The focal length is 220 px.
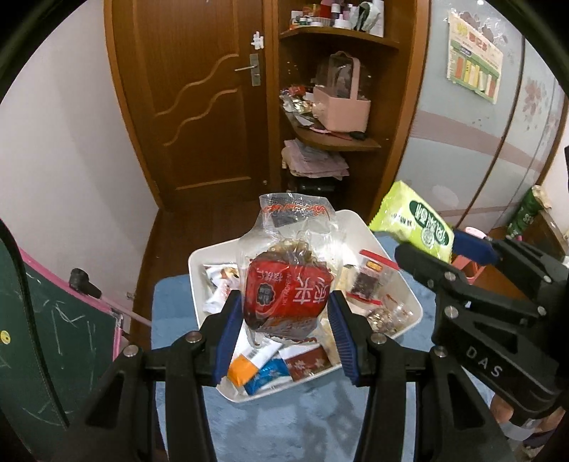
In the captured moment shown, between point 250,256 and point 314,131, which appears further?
point 314,131

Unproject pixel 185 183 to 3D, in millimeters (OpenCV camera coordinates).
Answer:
(-665, -392, 1351)

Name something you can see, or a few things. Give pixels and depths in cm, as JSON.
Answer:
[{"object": "blue tablecloth", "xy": [291, 426], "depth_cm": 24.3}, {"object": "red packet", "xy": [286, 296], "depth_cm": 9.9}, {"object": "white bin", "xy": [412, 301], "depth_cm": 28.9}]

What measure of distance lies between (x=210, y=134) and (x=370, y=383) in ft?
4.416

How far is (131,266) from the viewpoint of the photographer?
1.009m

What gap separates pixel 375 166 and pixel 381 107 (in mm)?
246

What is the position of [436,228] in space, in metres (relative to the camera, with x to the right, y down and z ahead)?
(0.109, -0.009, 0.127)

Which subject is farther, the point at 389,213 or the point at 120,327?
the point at 120,327

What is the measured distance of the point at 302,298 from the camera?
10.1 centimetres

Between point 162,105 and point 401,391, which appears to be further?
point 162,105

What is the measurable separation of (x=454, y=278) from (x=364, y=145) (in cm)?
75.9

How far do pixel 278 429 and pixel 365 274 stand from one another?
293 mm

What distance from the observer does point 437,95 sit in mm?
488

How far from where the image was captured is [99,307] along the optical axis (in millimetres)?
412

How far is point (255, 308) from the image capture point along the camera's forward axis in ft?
0.333

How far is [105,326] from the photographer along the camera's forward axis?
409 mm

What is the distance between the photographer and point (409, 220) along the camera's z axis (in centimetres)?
12.3

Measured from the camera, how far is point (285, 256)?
0.345 feet
